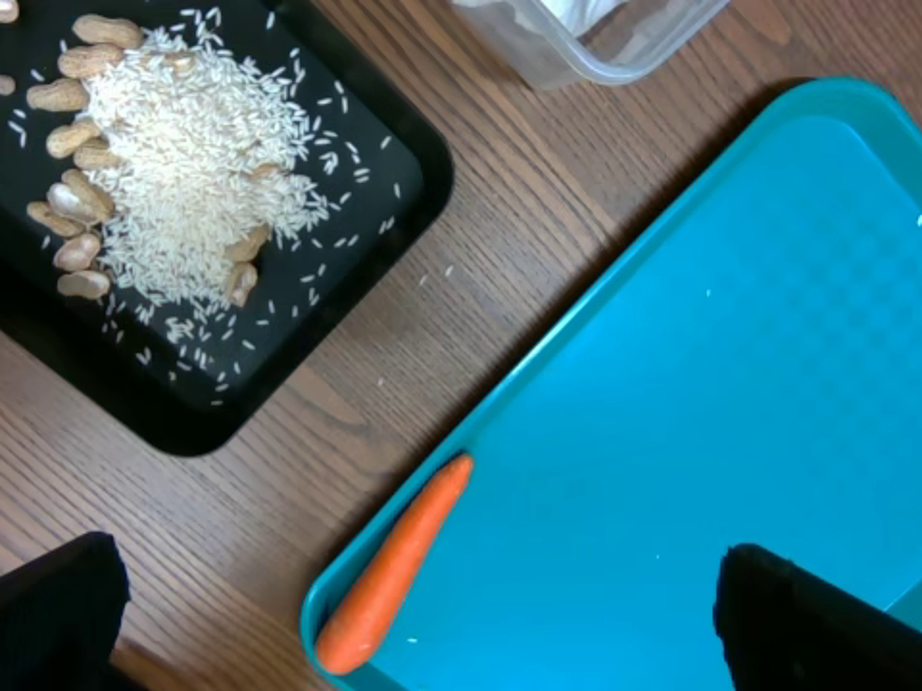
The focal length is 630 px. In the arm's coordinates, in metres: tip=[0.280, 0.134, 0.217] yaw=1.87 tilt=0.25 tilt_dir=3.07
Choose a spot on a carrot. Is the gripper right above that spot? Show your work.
Carrot: at (358, 624)
Where the gripper would land: (379, 316)
Gap right in the image: about -0.013 m
Gap up in the image: about -0.157 m
Image right, in the arm's axes = (cos(yaw), sin(yaw)) = (cos(1.87), sin(1.87)) = (-0.295, 0.956)
Image up, in the arm's axes = (-sin(yaw), cos(yaw)) = (-0.956, -0.295)
Move = gap right * image right + gap up * image up = -0.013 * (-0.295, 0.956) + (-0.157) * (-0.956, -0.295) = (0.154, 0.034) m
Target = tip + move = (0.280, 0.134) + (0.154, 0.034) = (0.434, 0.168) m
Length of the move = sqrt(0.154^2 + 0.034^2) = 0.158 m
Lined up (within 0.02 m)? 0.158 >= 0.02, so no
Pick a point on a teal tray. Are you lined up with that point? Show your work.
Teal tray: at (773, 394)
Where the gripper would land: (379, 316)
Gap right in the image: about 0.215 m
Gap up in the image: about -0.044 m
Image right, in the arm's axes = (cos(yaw), sin(yaw)) = (cos(1.87), sin(1.87)) = (-0.295, 0.956)
Image up, in the arm's axes = (-sin(yaw), cos(yaw)) = (-0.956, -0.295)
Move = gap right * image right + gap up * image up = 0.215 * (-0.295, 0.956) + (-0.044) * (-0.956, -0.295) = (-0.021, 0.219) m
Target = tip + move = (0.280, 0.134) + (-0.021, 0.219) = (0.259, 0.353) m
Length of the move = sqrt((-0.021)^2 + 0.219^2) = 0.220 m
Lined up (within 0.02 m)? 0.220 >= 0.02, so no
